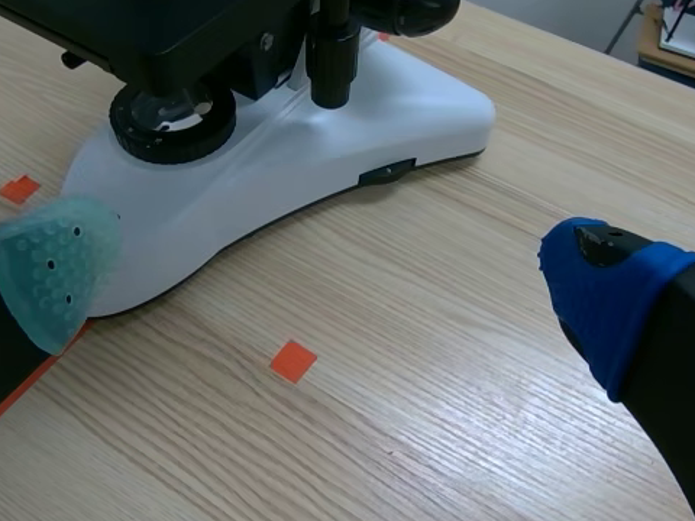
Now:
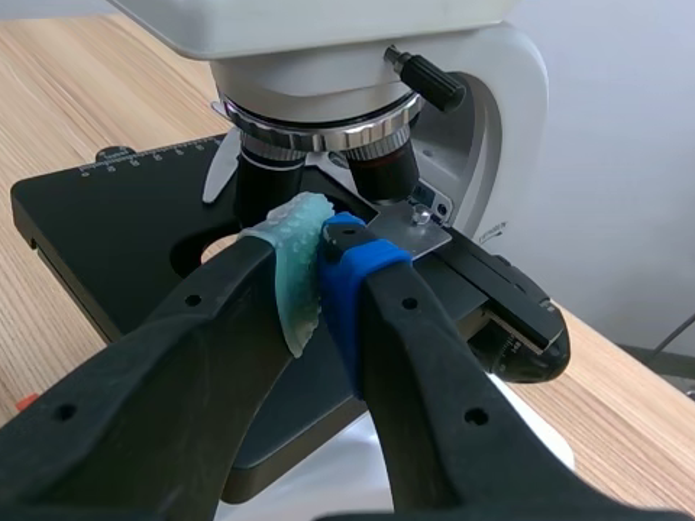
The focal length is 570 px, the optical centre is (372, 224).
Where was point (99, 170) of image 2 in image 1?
out of view
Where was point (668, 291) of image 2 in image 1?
[600, 3]
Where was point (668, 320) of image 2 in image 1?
[604, 32]
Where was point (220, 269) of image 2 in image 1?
on the gripper
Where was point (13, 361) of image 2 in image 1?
out of view
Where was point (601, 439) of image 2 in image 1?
[524, 100]
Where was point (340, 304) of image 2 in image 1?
on the gripper
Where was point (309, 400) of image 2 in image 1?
[202, 7]
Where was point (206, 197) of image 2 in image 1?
out of view
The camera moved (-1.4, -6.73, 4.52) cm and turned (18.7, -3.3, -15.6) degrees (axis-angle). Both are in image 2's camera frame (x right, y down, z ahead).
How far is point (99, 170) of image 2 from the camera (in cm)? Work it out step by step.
Match in image 1: out of view, so can't triangulate
Estimated depth ≈ 21.3 cm
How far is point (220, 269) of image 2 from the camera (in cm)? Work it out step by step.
Match in image 1: it moves with the camera, so can't triangulate
Estimated depth ≈ 10.0 cm
